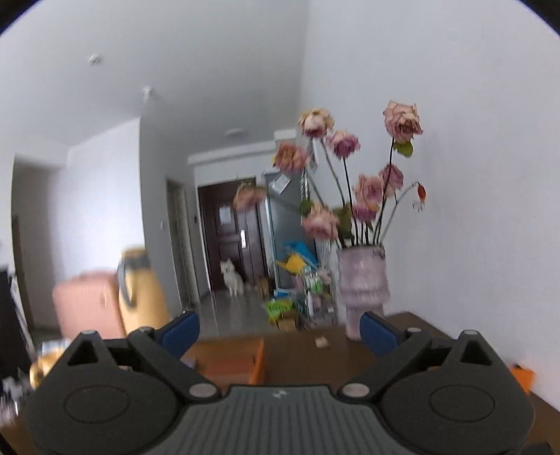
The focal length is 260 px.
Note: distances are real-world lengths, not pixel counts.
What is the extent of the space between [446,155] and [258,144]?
4.25 metres

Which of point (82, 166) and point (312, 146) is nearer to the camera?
point (312, 146)

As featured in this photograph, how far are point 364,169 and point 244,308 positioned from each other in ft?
9.88

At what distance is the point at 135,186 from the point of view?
8.427 feet

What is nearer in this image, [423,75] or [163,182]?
[423,75]

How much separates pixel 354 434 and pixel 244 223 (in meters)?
4.75

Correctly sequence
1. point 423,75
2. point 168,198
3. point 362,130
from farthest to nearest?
point 168,198
point 362,130
point 423,75

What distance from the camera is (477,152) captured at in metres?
0.35

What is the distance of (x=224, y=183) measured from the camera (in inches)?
183.18

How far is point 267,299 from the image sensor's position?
3.93 meters

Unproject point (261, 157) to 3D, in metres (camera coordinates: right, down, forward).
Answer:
(-0.358, -1.761, 4.573)

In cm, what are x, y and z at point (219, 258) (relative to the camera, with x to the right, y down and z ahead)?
(-113.2, 9.3, 472.8)

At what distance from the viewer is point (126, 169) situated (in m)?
2.55

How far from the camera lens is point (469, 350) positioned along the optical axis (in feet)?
0.23

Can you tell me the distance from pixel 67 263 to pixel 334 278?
3.35 metres

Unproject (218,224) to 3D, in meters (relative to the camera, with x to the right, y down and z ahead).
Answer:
(-1.153, -0.520, 4.711)

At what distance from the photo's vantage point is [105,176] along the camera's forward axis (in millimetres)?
2547

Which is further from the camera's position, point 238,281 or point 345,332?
point 238,281

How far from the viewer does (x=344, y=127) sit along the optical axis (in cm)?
118.7

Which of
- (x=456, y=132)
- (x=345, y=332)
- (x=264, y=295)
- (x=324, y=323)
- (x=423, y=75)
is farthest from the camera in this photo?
(x=264, y=295)

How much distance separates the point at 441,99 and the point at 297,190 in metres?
2.68

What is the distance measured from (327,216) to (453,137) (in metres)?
0.33

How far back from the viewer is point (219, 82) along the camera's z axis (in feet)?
7.20
